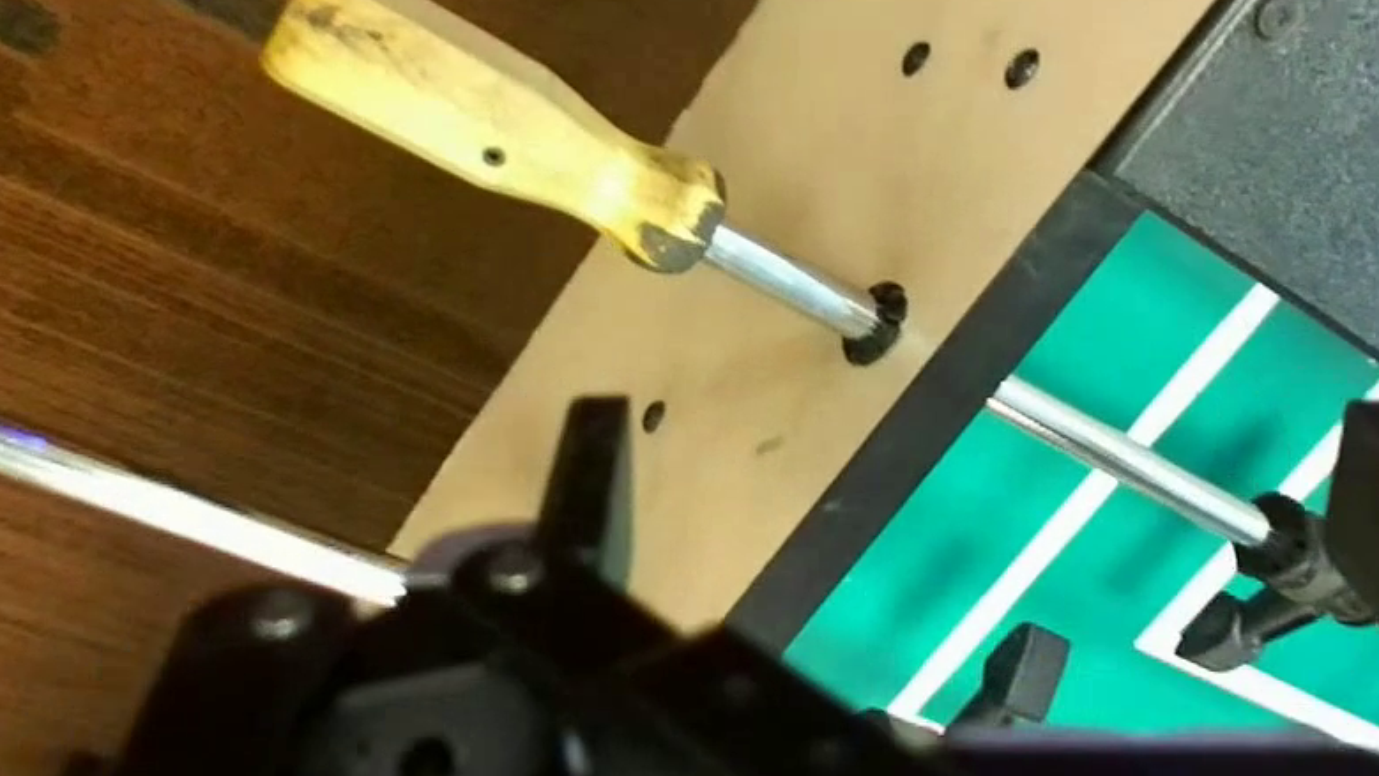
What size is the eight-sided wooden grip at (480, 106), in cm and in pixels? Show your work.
Real size ≈ 12.5 cm
Edges: (287, 7), (715, 227)
Size in pixels = √((715 − 287)² + (227 − 7)²) = 481 px
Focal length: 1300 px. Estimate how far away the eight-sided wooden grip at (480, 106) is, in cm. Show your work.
Distance = focal length × real size / size in pixels = 1300 × 12.5 / 481 = 33.8 cm
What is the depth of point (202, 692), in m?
0.098
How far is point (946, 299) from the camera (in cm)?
38.3
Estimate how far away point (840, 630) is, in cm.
47.1
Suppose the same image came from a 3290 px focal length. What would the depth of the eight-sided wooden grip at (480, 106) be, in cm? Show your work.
Distance = focal length × real size / size in pixels = 3290 × 12.5 / 481 = 85.5 cm
